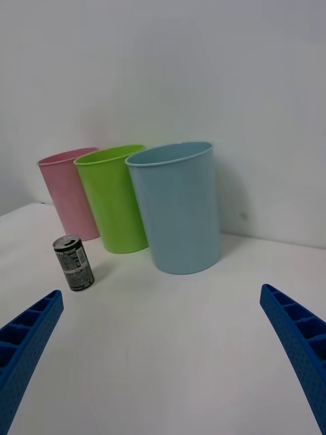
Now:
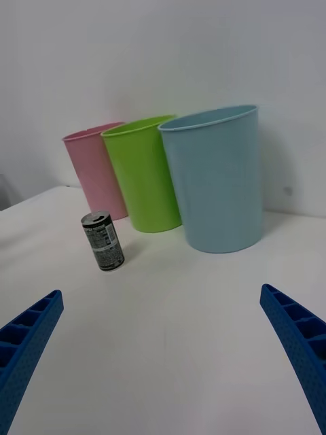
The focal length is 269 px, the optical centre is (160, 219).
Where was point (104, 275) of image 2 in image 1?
[75, 295]
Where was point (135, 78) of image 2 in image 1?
[107, 109]
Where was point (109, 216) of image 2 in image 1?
[79, 240]
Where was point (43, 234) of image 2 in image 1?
[15, 254]
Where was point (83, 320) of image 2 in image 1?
[53, 340]
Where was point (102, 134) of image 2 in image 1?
[75, 162]
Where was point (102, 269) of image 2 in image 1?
[72, 290]
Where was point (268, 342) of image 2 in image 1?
[217, 355]
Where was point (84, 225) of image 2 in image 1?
[56, 249]
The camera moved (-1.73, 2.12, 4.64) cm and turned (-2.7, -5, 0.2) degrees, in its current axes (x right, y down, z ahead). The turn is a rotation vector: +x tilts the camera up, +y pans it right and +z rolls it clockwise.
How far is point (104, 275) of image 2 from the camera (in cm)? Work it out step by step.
Match in image 1: (75, 295)
Lens distortion: small
With the camera's turn undone = (75, 295) rotated by (2.7, 5, -0.2) degrees = (101, 280)
Disparity in y = 280 − 275 = 5 px, too small to triangulate
Depth by eye ≈ 48.6 cm
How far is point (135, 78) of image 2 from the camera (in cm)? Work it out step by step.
Match in image 1: (107, 109)
Lens distortion: small
With the camera's turn undone = (107, 109) rotated by (2.7, 5, -0.2) degrees = (130, 96)
Disparity in y = 96 − 78 = 18 px
Pixels from centre = 96 − 219 = -123 px
Depth = (focal length × move down − pixels from centre × move ahead) / disparity = (269 × 2.12 − (-123) × 4.64) / 18 = (570.28 − (-570.72)) / 18 = 1141 / 18 = 63.4 cm
